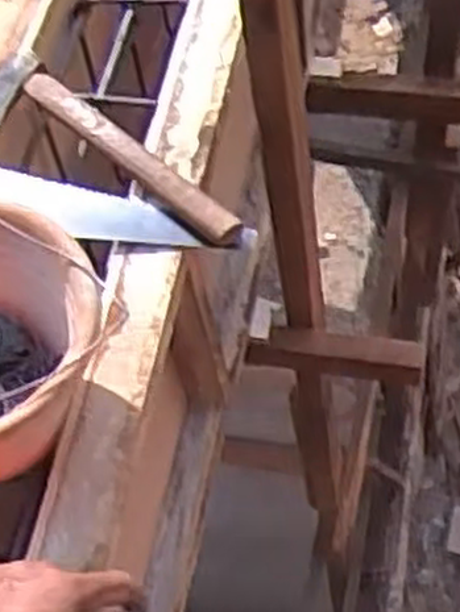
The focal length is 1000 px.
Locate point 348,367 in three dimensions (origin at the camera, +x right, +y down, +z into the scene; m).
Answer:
(0.163, 0.086, 1.368)

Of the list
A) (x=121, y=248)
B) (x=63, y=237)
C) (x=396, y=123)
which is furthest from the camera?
(x=396, y=123)

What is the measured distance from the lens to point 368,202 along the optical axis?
7.107ft

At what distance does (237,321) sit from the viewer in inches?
52.67

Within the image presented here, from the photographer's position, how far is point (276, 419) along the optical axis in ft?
7.362

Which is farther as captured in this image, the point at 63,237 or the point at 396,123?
the point at 396,123

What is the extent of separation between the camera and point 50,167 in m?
1.055

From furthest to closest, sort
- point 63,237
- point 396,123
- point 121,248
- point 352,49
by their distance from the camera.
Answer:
point 352,49 > point 396,123 > point 121,248 > point 63,237

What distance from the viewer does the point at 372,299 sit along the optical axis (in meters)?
2.071

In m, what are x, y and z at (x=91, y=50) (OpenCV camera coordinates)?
(-0.163, -0.299, 1.216)

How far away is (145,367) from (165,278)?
9.3 cm

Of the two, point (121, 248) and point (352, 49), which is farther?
point (352, 49)

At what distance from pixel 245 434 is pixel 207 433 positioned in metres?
1.063

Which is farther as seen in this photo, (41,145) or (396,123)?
(396,123)

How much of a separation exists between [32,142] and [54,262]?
0.228 meters

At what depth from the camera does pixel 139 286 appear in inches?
37.38

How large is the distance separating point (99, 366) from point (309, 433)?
88.4 centimetres

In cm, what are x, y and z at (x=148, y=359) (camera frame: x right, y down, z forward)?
(-7.4, 5.0, 91.4)

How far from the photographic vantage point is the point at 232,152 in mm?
1353

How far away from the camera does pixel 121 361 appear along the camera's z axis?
0.909 metres

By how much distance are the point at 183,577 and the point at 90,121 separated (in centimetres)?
54.0

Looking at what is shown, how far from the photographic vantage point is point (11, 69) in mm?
1088

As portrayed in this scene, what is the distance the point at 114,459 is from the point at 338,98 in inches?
36.90
